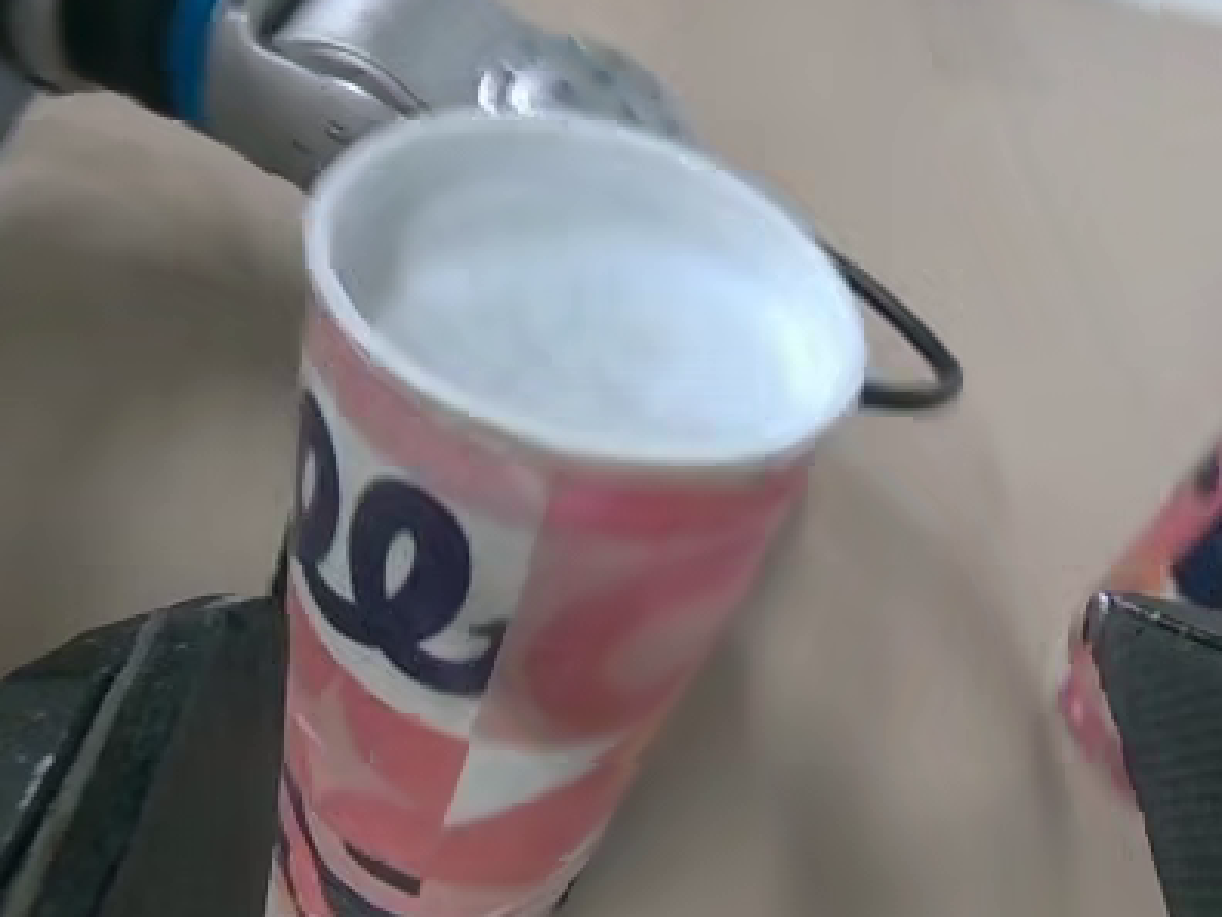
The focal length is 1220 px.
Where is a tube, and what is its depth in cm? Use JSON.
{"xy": [535, 578], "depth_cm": 13.8}
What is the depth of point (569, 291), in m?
0.15
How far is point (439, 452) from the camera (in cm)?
12.9
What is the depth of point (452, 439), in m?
0.13
